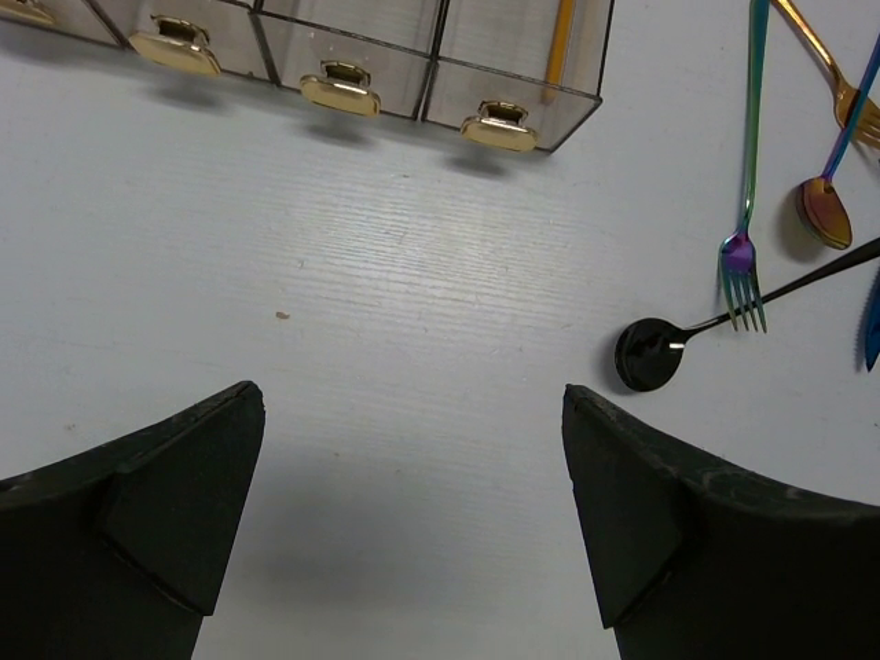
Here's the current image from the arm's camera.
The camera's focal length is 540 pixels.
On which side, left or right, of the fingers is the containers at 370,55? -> left
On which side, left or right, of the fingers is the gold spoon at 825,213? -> right
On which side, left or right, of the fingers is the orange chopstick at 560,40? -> right
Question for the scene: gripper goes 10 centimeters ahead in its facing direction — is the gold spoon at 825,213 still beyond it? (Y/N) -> Y.
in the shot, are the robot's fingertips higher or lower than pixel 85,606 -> Higher.
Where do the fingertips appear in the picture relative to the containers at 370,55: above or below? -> Below.
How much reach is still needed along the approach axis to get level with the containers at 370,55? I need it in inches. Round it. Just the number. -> 7
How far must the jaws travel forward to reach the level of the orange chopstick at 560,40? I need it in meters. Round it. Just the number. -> 0.25
